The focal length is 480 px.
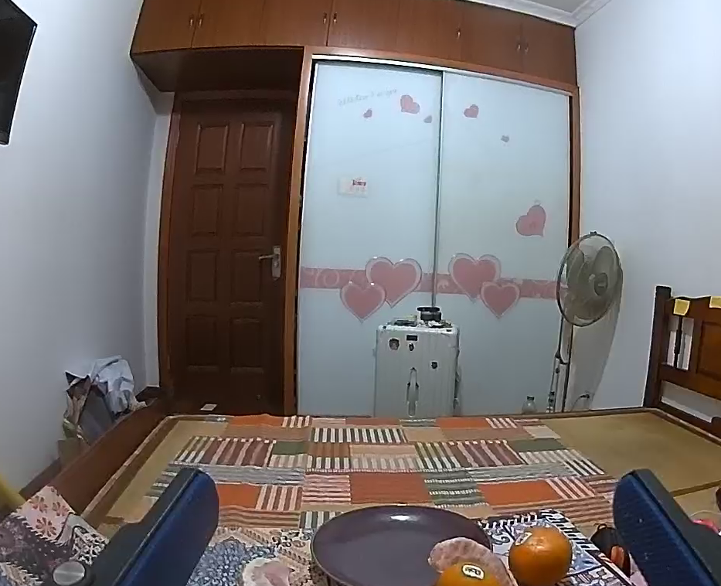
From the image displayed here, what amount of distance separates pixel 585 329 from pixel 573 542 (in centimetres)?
193.6

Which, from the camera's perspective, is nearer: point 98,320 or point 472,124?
point 98,320

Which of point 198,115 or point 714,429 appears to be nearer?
point 714,429

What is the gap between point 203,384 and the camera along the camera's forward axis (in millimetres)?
2946

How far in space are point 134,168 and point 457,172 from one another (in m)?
1.90

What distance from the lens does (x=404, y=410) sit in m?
2.06

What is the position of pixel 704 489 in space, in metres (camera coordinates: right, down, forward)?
(0.898, 0.506, 0.928)

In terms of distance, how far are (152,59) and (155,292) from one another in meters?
1.46

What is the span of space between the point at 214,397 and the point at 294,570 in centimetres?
268.5

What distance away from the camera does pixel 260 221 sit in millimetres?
2948

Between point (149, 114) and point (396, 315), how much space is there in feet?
6.74

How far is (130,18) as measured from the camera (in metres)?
2.09

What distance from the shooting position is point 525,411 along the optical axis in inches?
96.80

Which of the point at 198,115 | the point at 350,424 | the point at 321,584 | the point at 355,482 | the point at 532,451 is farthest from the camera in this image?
the point at 198,115

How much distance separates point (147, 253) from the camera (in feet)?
9.48

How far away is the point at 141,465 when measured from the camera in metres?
1.09

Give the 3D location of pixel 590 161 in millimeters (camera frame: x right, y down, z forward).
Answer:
(1246, -758, 2340)

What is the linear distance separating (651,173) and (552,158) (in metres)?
0.73

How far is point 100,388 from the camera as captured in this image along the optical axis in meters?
1.82

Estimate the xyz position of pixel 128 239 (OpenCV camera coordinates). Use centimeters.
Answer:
(-138.9, -34.1, 259.2)

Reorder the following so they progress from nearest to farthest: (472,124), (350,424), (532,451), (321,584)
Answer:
(321,584), (532,451), (350,424), (472,124)

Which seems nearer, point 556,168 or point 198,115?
point 556,168

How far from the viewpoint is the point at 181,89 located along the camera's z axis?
283.6 centimetres
